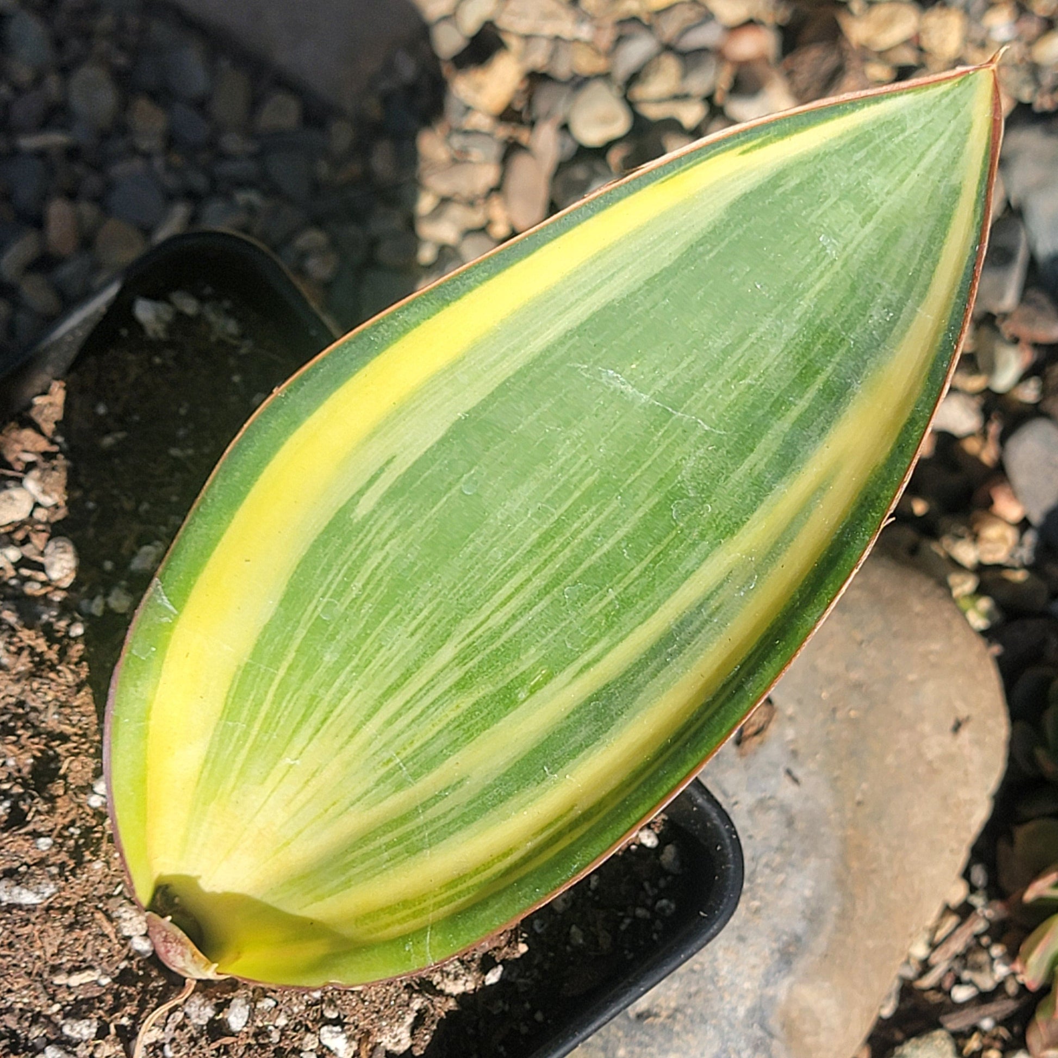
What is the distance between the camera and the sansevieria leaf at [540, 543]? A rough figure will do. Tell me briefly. 220 millimeters.
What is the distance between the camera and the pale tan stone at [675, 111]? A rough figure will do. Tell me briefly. 362 millimeters.
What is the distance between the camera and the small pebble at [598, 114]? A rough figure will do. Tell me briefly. 355 millimeters.
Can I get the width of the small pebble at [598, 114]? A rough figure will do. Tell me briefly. About 15 millimeters, judging by the image.
